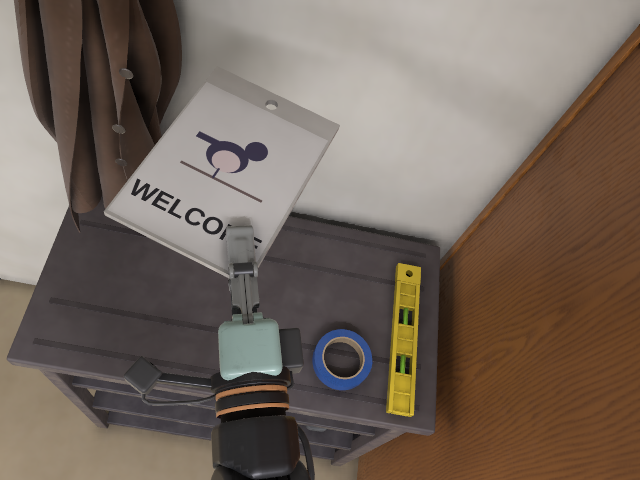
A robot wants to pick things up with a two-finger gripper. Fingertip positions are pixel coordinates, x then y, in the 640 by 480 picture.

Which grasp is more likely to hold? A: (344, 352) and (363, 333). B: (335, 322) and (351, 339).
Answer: A

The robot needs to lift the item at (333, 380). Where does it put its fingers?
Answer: [[314, 339], [331, 352]]

